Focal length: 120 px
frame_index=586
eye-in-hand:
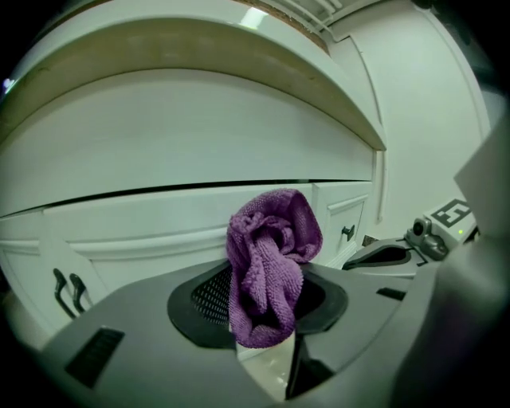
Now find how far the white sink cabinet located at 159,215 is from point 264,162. approximately 3.6 in
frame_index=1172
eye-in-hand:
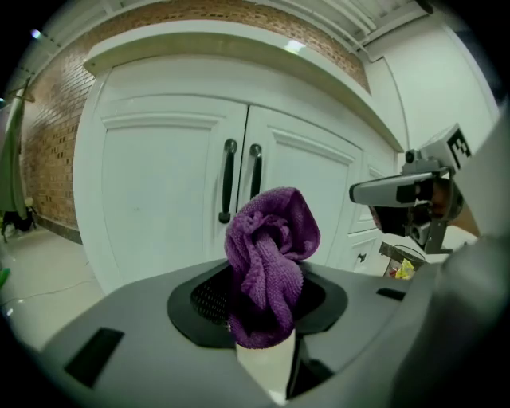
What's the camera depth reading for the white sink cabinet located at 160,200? approximately 6.1 in
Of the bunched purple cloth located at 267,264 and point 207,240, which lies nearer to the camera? the bunched purple cloth located at 267,264
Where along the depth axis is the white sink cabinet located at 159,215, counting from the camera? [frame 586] approximately 2.8 in
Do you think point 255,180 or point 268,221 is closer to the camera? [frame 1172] point 268,221
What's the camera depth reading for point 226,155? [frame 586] approximately 3.4 in
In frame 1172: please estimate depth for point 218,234 approximately 7.3 in
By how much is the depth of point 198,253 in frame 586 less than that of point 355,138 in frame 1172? 5.2 in
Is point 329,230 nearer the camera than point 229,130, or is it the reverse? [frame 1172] point 229,130
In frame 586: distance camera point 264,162 approximately 4.0 in
